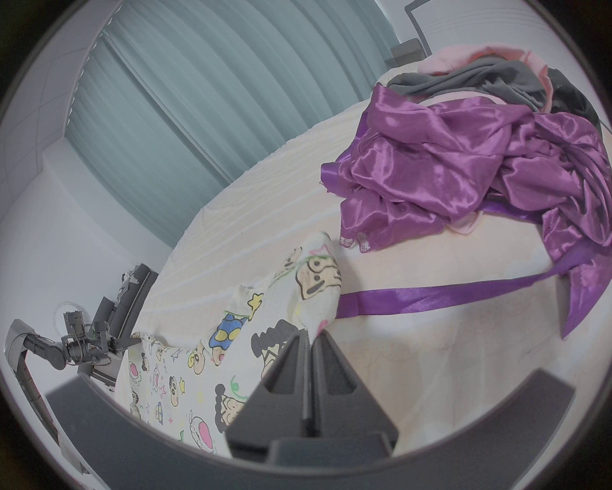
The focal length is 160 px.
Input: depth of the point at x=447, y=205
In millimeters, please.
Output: 87 mm
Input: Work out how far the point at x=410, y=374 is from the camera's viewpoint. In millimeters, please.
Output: 73 mm
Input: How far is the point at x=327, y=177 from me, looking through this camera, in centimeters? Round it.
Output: 20 cm
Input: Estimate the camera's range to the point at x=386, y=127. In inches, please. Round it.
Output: 4 in
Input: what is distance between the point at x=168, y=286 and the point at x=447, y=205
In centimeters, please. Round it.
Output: 72 cm
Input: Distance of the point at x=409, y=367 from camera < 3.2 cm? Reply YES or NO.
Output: NO
